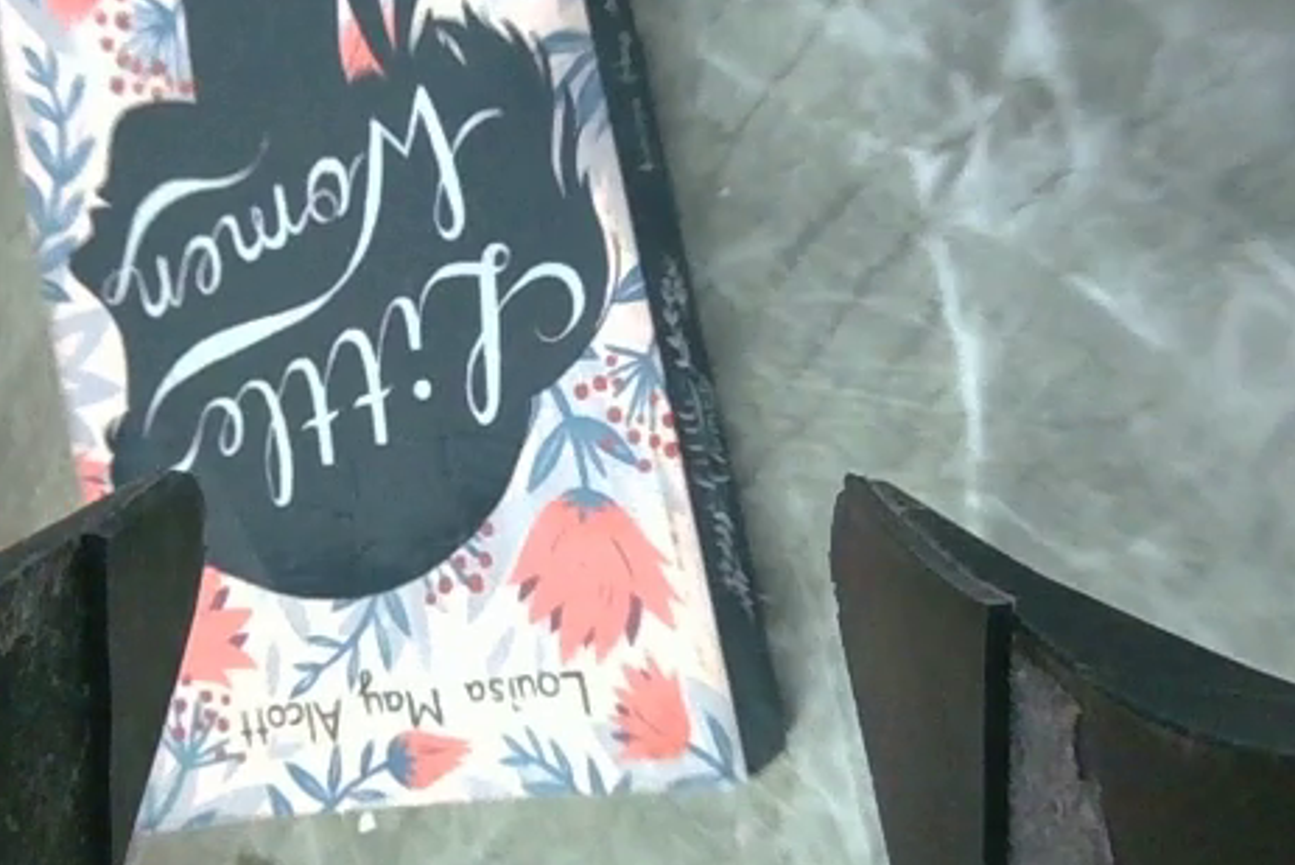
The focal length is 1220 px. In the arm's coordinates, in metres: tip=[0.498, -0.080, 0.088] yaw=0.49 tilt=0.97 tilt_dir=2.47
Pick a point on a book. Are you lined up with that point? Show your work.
Book: at (370, 289)
Going straight down, the gripper lands at: (731, 467)
Gap right in the image: about -0.064 m
Gap up in the image: about 0.031 m
Image right, in the arm's axes = (cos(yaw), sin(yaw)) = (cos(0.49), sin(0.49)) = (0.882, 0.471)
Image up, in the arm's axes = (-sin(yaw), cos(yaw)) = (-0.471, 0.882)
Move = gap right * image right + gap up * image up = -0.064 * (0.882, 0.471) + 0.031 * (-0.471, 0.882) = (-0.071, -0.003) m
New position = tip + move = (0.498, -0.080) + (-0.071, -0.003) = (0.427, -0.083) m
Length of the move = sqrt((-0.071)^2 + (-0.003)^2) = 0.071 m
Lined up (within 0.02 m)? 0.071 >= 0.02, so no
